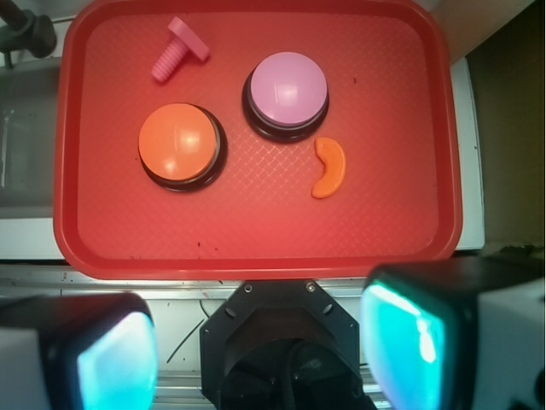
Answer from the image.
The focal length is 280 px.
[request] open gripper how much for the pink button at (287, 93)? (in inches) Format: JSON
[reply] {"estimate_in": 3}
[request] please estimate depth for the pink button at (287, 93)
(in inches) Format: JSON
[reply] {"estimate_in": 10}
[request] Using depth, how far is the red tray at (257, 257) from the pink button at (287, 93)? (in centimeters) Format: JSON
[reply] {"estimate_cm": 16}
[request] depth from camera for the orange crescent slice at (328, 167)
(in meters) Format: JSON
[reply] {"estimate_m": 0.28}
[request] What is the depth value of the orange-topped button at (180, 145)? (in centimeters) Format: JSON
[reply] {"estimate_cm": 25}
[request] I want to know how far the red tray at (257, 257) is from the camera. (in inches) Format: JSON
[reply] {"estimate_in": 11}
